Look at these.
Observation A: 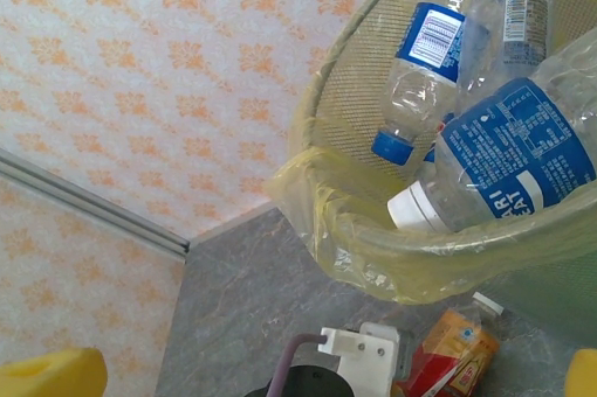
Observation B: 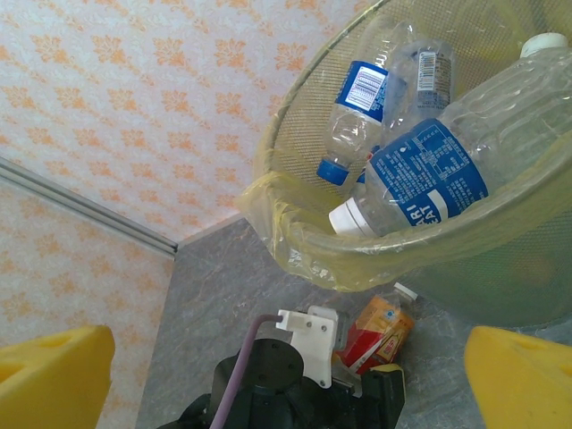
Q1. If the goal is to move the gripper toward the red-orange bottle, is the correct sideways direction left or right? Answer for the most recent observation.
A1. Right.

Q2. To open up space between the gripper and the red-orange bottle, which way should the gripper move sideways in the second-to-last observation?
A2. Left.

